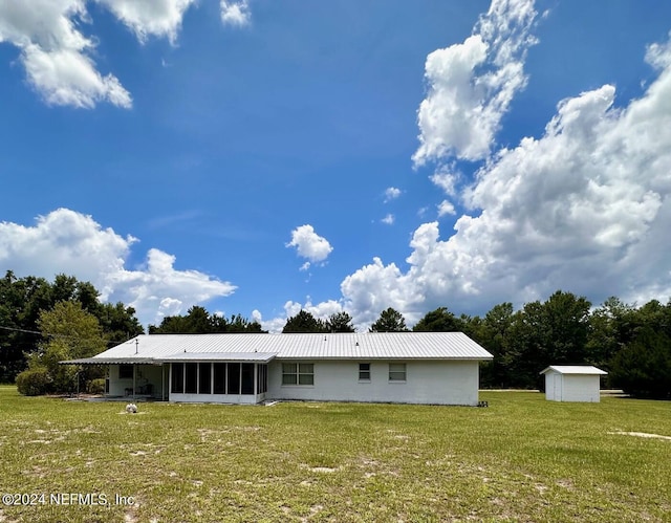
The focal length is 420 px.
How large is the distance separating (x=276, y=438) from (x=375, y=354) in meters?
10.8

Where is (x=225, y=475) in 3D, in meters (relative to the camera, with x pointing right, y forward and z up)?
(-1.83, 7.08, -3.57)

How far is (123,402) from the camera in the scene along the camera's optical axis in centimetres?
1978

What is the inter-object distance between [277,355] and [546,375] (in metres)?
16.6

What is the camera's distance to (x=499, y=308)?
5556cm

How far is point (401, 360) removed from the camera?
20.1 meters

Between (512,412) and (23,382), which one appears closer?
(512,412)

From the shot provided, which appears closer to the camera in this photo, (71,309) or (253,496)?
(253,496)

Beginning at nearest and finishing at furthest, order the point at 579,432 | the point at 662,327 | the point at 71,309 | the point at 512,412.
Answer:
the point at 579,432 → the point at 512,412 → the point at 71,309 → the point at 662,327

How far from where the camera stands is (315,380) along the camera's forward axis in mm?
21125

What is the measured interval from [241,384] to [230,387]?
667 mm

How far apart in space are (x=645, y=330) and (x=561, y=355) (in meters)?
11.6

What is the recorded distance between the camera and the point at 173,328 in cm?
4550

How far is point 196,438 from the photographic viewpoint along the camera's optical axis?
10242 millimetres

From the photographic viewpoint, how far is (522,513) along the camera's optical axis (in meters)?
5.59

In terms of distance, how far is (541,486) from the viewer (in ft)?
22.0

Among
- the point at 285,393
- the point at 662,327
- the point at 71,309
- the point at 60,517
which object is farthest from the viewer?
the point at 662,327

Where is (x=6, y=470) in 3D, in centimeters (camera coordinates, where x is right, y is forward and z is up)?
(-564, 728, -358)

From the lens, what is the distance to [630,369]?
94.6 feet

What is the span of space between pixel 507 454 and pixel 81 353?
25.4 m

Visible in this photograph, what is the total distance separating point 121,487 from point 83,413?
10.7 m

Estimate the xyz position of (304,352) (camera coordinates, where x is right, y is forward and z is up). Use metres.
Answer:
(-1.56, 21.45, -4.61)

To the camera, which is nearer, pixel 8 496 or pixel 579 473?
pixel 8 496
